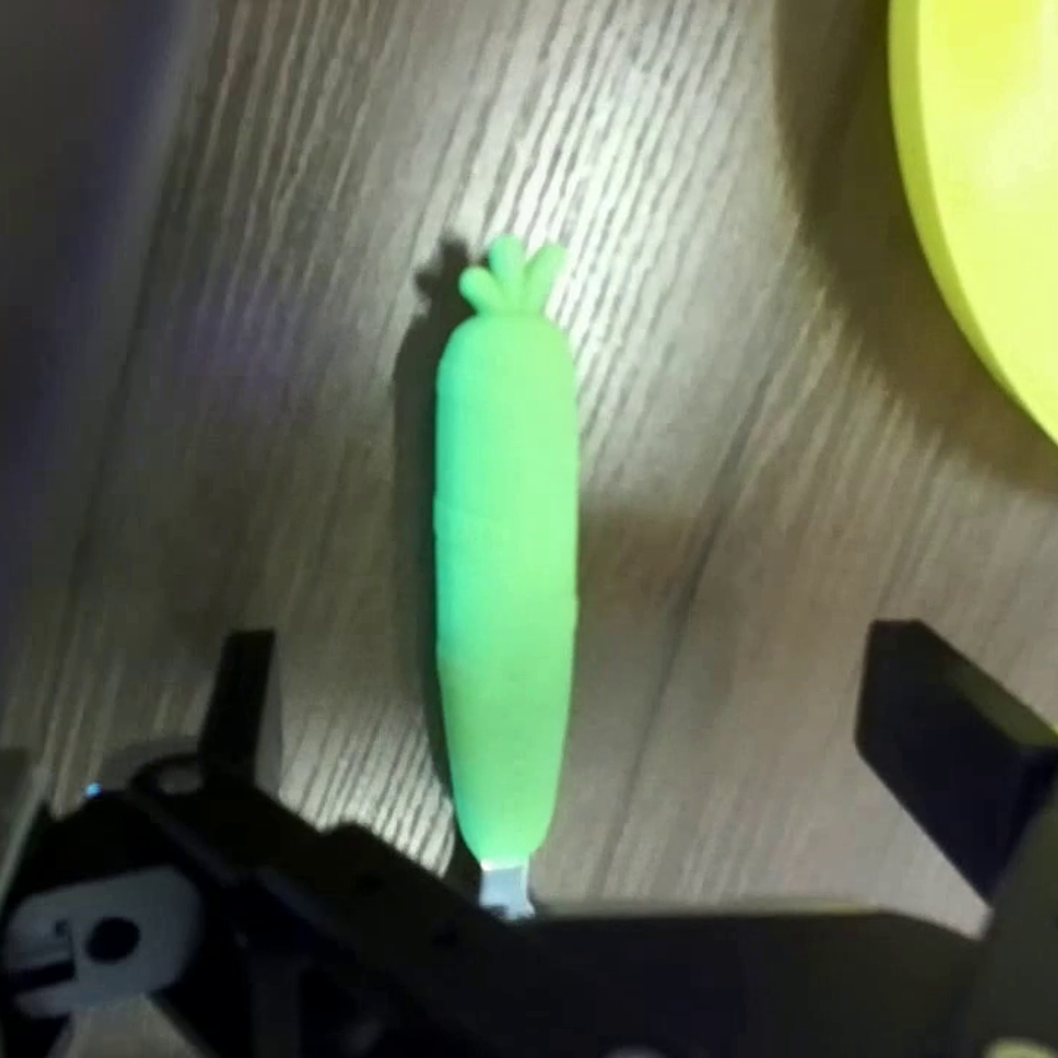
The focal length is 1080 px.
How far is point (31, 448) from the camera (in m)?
0.154
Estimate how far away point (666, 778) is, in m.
0.189
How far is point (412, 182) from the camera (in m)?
0.157
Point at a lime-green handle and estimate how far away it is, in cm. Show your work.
Position in the image: (506, 526)
Endpoints: (502, 863), (509, 237)
Apparent size = sqrt((509 - 502)^2 + (863 - 237)^2) = 626 px
True size: about 9.7 cm
Distance = focal length * true size / apparent size = 1080 * 9.7 / 626 = 16.7 cm
